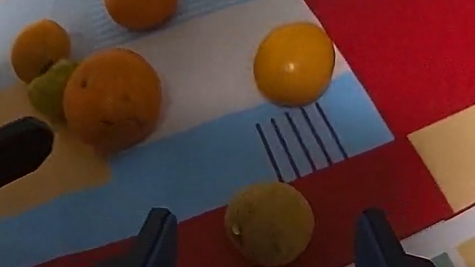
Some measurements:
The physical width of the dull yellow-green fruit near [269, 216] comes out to 1.1 inches.
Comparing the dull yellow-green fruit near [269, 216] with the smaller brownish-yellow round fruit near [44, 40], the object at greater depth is the smaller brownish-yellow round fruit.
